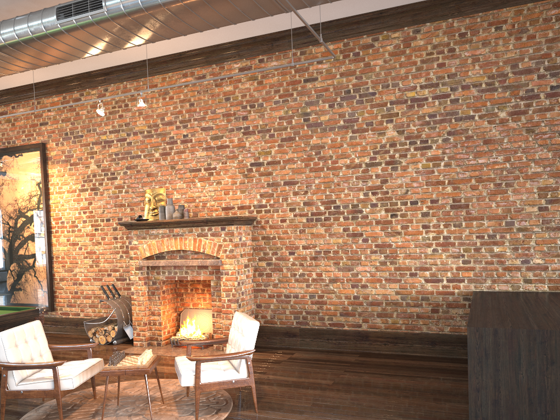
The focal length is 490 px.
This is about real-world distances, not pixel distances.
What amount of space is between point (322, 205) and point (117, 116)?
3840 millimetres

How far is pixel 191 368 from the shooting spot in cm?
433

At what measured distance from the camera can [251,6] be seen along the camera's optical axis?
4.51 metres

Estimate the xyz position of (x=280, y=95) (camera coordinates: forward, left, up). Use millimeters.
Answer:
(7043, -11, 1604)

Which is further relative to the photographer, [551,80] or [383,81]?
[383,81]

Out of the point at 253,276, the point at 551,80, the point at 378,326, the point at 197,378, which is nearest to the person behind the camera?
the point at 197,378

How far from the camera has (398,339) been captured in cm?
627

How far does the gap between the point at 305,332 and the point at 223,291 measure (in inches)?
51.3

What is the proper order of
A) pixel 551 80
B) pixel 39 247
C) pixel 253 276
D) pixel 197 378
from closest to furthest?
pixel 197 378
pixel 551 80
pixel 253 276
pixel 39 247

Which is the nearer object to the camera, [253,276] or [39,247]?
[253,276]

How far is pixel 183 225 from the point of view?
22.8 ft

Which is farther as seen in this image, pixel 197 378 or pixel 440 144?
pixel 440 144

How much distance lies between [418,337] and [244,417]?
287 centimetres

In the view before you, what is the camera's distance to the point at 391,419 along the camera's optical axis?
4.08m

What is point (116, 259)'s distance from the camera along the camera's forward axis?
26.6ft

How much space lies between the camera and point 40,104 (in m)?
8.84

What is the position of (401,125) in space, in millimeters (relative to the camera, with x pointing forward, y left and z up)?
(6376, -1557, 1080)

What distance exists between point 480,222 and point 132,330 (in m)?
5.28

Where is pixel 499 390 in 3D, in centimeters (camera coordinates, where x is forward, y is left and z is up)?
(370, -172, -141)

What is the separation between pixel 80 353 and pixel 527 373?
5.91m

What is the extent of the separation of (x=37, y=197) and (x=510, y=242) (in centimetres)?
774

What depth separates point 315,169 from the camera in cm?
680

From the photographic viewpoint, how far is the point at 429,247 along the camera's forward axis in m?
6.18
